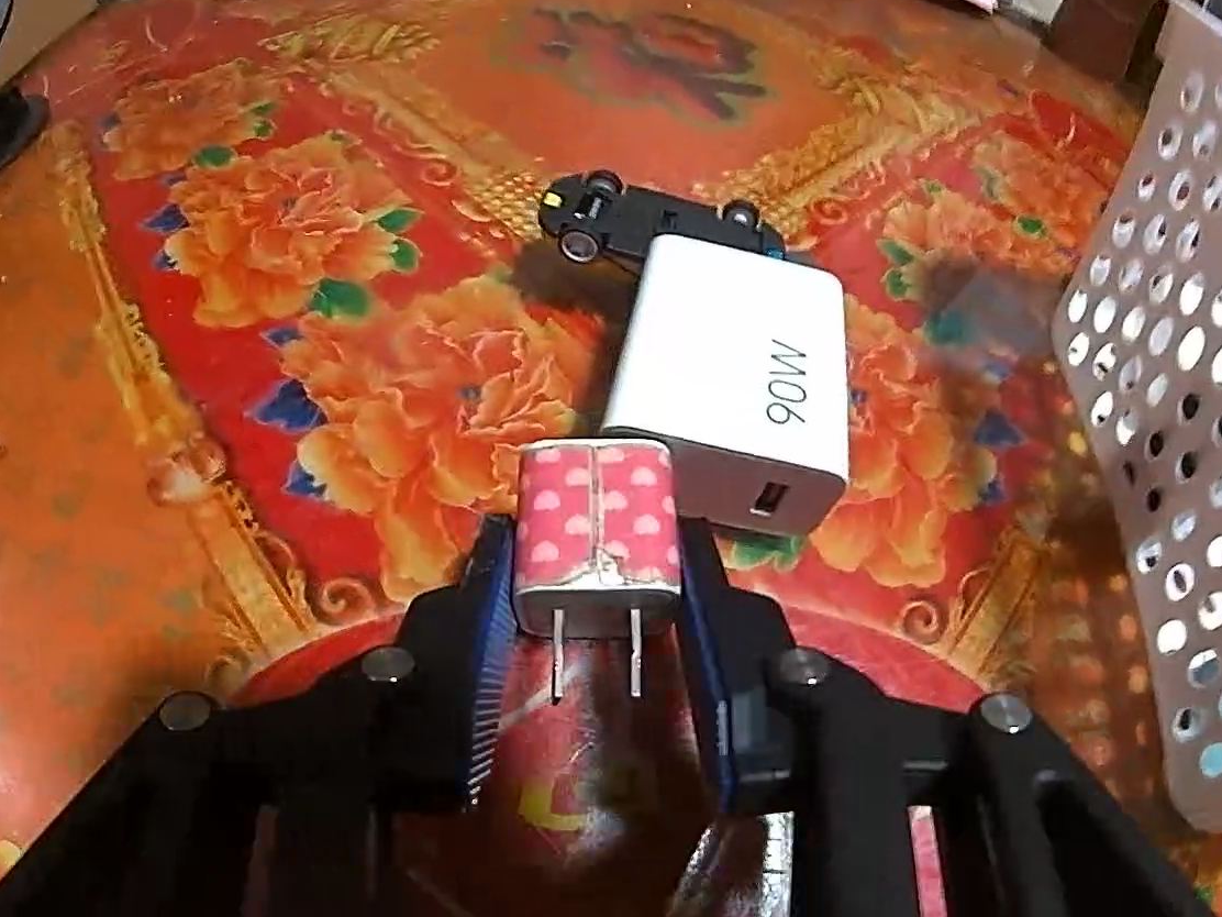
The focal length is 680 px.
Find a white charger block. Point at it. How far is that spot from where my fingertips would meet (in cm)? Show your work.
Where the fingertips would meet: pixel (592, 537), depth ≈ 13.1 cm
White charger block: pixel (732, 361), depth ≈ 13.7 cm
Ahead = object depth - fingertip depth = 13.7 - 13.1 = 0.6 cm
Right of the fingertips ≈ 2.9 cm
Down from the fingertips ≈ -3.5 cm
Straight-line distance = sqrt(ahead^2 + right^2 + down^2) = sqrt(0.6^2 + 2.9^2 + (-3.5)^2) = 4.6 cm
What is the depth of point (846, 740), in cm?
6.3
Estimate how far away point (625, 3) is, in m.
0.35
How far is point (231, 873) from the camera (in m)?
0.05
